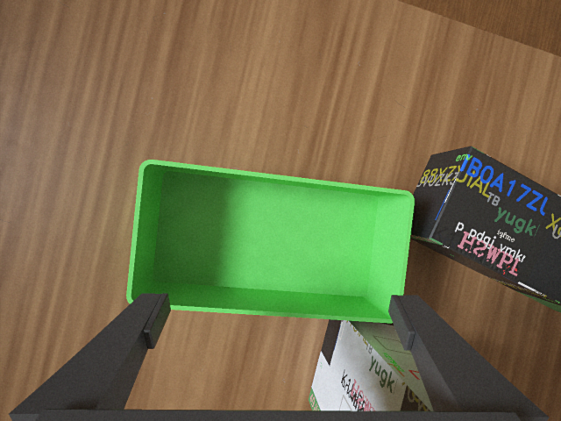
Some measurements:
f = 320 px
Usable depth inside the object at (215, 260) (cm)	3.9
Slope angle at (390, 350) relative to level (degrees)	90
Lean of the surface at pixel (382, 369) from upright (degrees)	0
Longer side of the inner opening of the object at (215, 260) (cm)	13.3
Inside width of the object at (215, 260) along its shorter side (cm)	6.5
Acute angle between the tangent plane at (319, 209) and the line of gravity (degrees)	90
